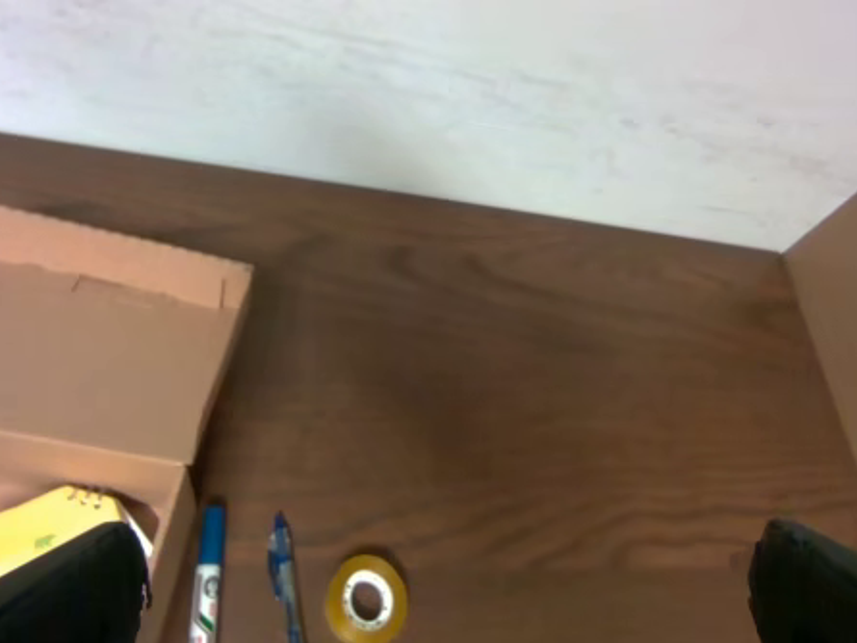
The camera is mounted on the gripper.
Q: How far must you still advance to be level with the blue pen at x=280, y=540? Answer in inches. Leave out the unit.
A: 10.3
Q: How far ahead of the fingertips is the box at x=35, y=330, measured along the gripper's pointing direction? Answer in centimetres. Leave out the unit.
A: 27.6
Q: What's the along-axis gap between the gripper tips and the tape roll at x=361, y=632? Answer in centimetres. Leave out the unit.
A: 22.1
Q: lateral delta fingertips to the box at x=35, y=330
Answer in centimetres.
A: 25.2 left
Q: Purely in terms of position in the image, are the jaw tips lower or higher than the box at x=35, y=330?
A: lower
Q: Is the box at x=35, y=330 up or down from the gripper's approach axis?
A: down
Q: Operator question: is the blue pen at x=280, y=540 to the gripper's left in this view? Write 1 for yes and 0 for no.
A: 1
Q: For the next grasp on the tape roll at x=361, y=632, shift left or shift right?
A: left
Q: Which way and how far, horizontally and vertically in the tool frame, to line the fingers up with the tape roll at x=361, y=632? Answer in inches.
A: 2.2 left, 10.7 down
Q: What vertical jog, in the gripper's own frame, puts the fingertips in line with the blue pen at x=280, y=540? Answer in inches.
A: 9.1 down
